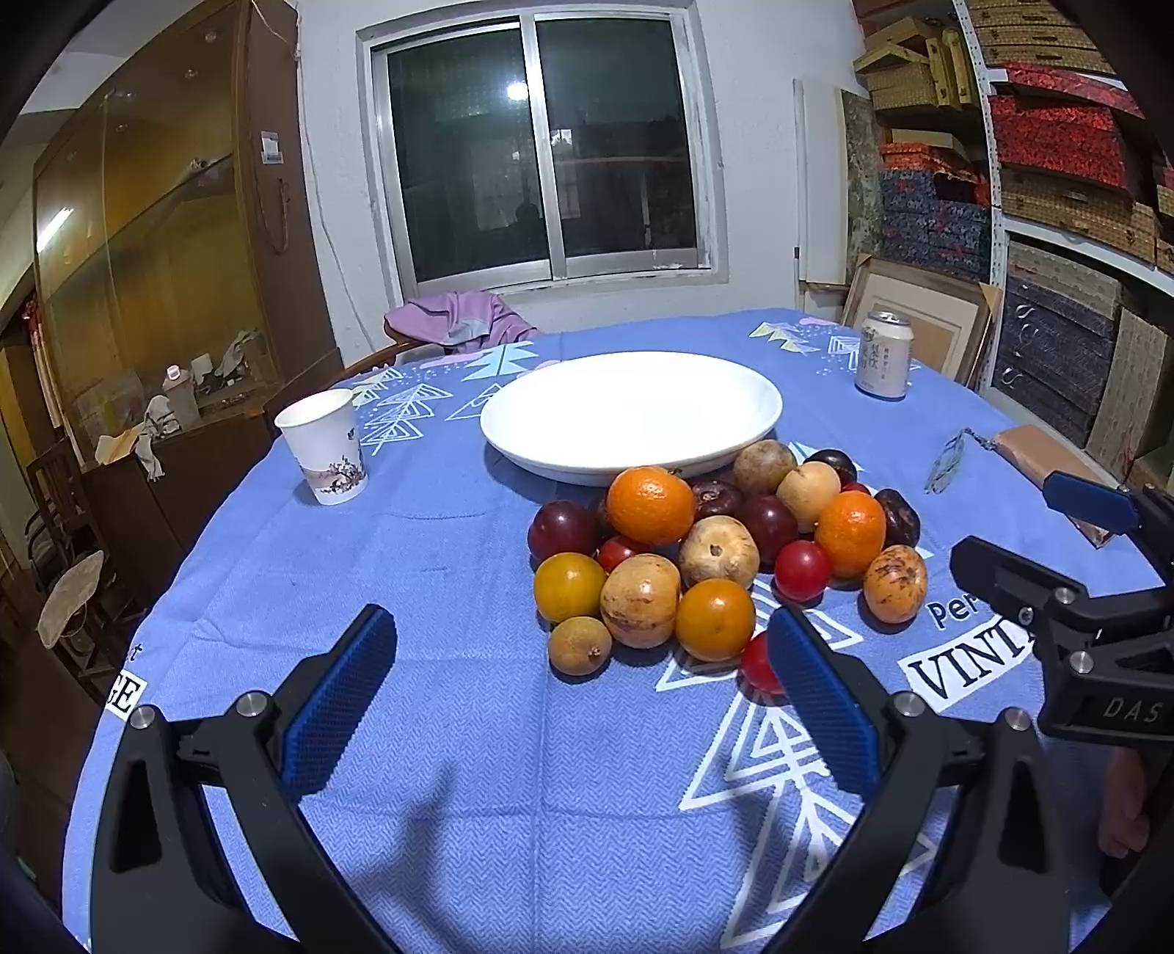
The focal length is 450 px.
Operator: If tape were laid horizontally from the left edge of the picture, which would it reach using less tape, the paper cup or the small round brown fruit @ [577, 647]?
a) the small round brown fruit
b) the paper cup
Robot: b
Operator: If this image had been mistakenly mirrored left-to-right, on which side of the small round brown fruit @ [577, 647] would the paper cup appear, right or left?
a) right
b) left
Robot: a
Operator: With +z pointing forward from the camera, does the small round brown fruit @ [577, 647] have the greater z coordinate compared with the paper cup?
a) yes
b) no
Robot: b
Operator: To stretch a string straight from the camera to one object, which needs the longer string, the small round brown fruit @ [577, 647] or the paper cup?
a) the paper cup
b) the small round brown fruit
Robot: a
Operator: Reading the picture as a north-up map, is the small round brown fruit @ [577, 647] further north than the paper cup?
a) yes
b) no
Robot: b
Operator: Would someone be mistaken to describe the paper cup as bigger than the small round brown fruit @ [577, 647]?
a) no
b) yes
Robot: a
